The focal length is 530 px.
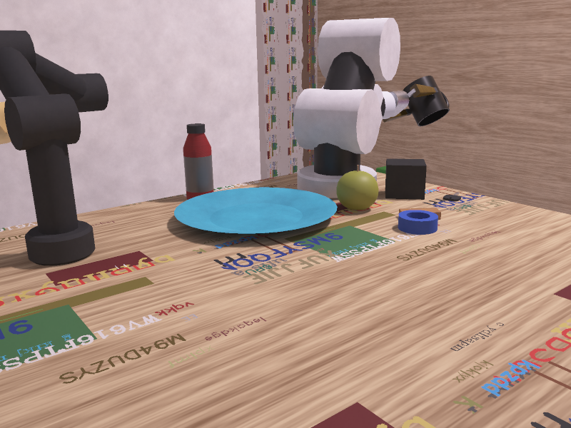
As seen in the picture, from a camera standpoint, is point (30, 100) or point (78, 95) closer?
point (30, 100)

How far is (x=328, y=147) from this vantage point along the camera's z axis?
2.948ft

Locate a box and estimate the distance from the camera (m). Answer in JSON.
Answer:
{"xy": [405, 178], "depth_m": 0.880}

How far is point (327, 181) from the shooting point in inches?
34.87

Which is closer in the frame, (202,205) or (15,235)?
(15,235)

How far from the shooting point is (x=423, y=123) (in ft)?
4.503

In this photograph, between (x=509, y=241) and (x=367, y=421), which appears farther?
(x=509, y=241)

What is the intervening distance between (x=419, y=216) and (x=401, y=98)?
0.558 metres

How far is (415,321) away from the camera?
491 millimetres

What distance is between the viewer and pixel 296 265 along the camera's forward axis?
623mm

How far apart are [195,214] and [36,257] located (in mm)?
233

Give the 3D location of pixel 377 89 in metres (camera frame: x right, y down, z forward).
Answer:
(0.200, -0.271, 1.157)

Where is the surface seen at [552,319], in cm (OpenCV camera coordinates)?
(24.5, 9.8, 48.9)

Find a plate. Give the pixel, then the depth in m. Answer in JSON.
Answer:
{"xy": [255, 210], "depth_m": 0.826}

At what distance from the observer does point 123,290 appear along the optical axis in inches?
22.25

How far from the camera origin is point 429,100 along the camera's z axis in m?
1.302

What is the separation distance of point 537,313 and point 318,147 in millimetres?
494

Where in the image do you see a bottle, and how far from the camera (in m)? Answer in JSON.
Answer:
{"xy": [198, 162], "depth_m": 0.880}

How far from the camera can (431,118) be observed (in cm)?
137.7

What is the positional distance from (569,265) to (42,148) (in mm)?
619
